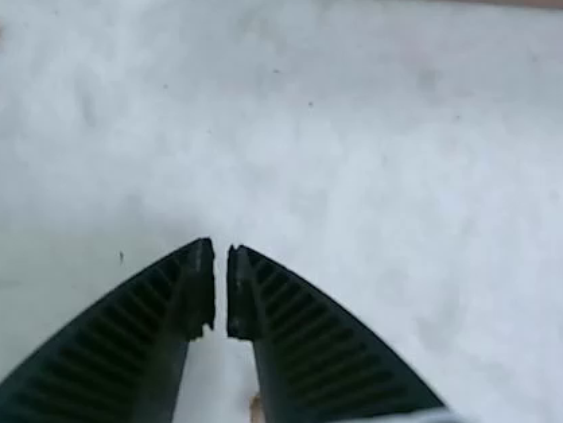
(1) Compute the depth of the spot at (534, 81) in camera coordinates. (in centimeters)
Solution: 18.7
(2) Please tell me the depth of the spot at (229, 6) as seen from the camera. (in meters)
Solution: 0.175
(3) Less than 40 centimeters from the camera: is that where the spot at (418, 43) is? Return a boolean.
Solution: True
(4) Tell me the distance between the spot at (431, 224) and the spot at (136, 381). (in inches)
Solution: 4.2
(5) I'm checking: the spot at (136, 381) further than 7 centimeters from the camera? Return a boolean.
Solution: True
